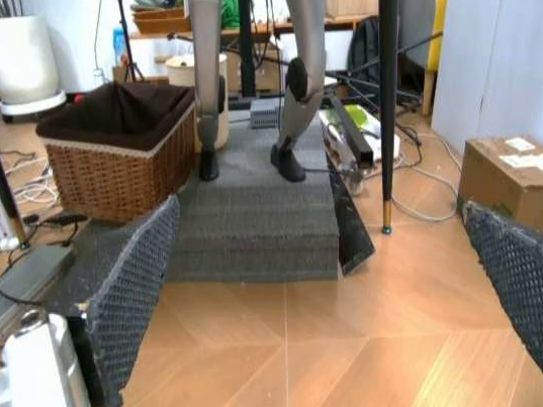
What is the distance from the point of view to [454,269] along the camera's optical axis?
886 mm

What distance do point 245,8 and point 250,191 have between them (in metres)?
0.858

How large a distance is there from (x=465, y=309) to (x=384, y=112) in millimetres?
422

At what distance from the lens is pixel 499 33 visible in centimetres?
112.8

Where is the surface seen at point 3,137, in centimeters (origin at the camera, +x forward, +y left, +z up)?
(197.8, 158.2, 29.1)

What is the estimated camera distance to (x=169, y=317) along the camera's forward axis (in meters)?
0.839

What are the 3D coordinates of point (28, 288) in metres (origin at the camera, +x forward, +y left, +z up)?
(0.866, 0.629, -0.165)

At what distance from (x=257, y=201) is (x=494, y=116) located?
92.8 centimetres

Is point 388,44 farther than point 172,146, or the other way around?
point 172,146

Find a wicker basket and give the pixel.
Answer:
(116, 156)

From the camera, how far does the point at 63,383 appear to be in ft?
0.203

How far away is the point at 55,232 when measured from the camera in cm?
115.6

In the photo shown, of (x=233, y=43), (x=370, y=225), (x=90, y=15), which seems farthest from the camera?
(x=90, y=15)

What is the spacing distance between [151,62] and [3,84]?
0.912m

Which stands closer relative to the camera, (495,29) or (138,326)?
(138,326)

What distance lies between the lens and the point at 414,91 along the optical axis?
2115 millimetres

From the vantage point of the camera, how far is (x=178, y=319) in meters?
0.834

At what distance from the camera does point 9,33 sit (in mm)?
1964
